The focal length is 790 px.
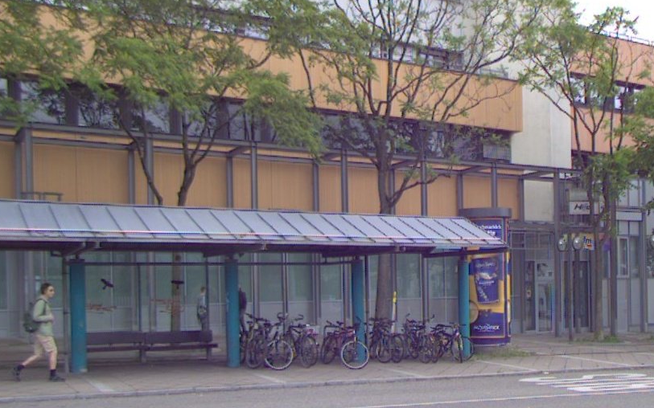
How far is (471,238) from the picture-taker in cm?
1953

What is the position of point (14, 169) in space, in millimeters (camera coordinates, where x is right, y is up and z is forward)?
(-9407, 945, 25494)

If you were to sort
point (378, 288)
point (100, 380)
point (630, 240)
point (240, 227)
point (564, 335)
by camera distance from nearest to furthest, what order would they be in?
point (100, 380) < point (240, 227) < point (378, 288) < point (564, 335) < point (630, 240)

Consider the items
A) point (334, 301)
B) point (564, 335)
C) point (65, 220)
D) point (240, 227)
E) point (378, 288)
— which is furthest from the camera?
point (334, 301)

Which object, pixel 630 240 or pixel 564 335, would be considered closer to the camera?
pixel 564 335

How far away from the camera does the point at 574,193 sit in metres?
32.6

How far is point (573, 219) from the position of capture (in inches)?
1282

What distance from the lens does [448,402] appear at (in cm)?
1211

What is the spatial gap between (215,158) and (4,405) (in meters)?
17.0

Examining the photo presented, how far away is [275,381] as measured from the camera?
50.5 ft

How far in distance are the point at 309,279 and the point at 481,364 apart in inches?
489

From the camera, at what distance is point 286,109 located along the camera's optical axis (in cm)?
1961

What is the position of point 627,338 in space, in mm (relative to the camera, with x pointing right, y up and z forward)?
(10812, -4622, 27338)

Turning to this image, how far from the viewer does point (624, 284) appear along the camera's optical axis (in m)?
37.2

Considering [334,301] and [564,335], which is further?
[334,301]

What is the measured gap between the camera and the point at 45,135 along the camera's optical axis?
85.1ft

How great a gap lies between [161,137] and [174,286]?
281 inches

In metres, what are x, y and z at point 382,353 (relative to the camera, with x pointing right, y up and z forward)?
(1.43, -3.69, 20.02)

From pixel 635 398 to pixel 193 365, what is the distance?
9161 mm

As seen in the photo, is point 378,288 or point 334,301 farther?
point 334,301

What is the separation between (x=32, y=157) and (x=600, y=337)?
19954 millimetres

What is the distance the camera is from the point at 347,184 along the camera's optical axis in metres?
31.0

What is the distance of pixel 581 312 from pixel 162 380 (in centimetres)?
2650
